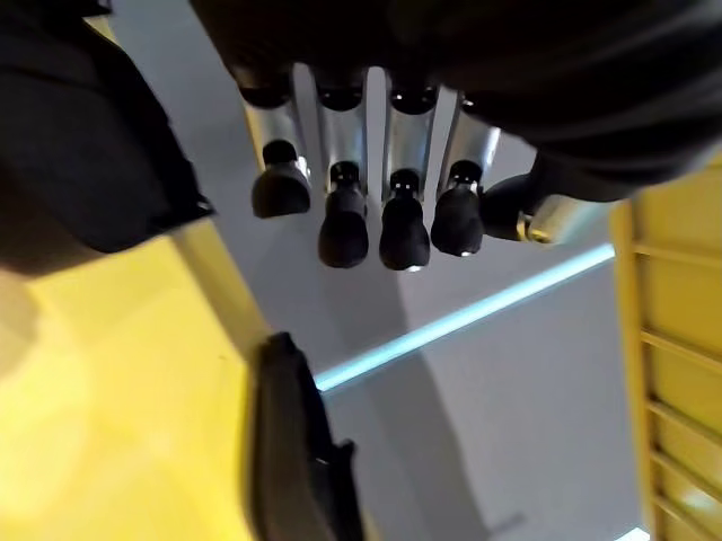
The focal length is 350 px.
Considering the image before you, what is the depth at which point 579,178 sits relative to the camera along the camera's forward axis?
7.2 centimetres

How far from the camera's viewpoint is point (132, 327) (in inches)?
5.88

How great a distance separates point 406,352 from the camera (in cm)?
81.3

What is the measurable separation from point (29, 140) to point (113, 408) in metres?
0.102

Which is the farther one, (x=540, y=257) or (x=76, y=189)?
(x=540, y=257)

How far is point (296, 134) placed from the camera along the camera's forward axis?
0.411ft

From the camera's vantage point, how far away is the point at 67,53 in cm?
8.6

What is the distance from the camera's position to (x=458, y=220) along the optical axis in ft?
0.363

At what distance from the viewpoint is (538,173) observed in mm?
83

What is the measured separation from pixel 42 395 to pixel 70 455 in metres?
0.024

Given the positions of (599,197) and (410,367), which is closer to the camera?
(599,197)

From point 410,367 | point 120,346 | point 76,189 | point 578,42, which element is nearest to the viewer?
point 578,42

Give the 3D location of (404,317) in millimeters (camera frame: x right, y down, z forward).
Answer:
(83, 58, 809)

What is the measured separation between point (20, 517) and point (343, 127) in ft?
0.509

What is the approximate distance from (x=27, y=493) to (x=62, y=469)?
0.014 metres

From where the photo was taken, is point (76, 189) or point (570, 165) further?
point (76, 189)

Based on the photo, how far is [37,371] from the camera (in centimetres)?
12.1

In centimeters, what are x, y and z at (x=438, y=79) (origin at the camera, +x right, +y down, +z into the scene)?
(1.2, -3.7, 6.2)

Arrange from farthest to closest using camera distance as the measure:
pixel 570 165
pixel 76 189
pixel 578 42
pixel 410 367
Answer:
pixel 410 367 → pixel 76 189 → pixel 570 165 → pixel 578 42

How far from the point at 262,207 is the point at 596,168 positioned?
0.104 metres

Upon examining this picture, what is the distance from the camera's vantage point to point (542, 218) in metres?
0.087

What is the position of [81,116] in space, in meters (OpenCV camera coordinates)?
(-0.075, -0.046, 0.093)
